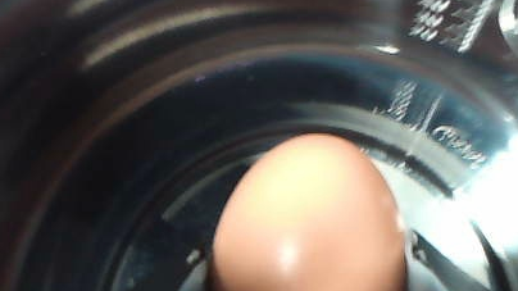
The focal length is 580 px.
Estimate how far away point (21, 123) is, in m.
0.166
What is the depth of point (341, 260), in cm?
10.5
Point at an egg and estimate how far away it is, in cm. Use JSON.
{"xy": [307, 271], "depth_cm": 10.3}
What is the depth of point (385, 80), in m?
0.192
